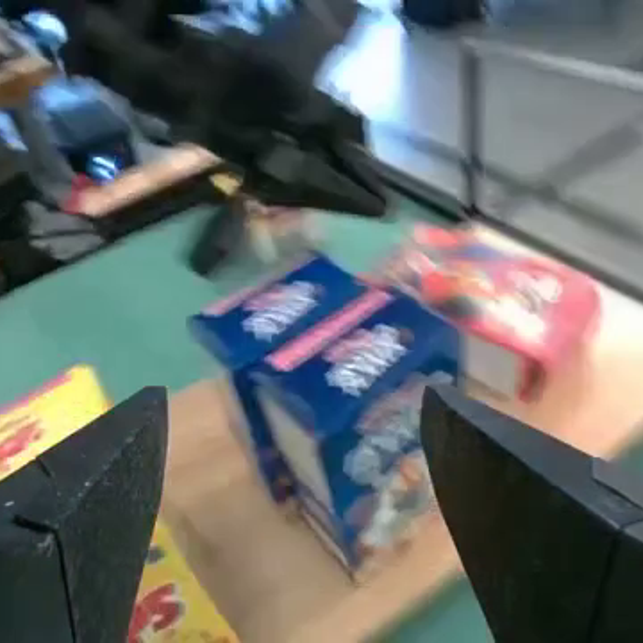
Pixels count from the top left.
[INFO] gripper tip distance to the box at [342, 381]: 0.101 metres
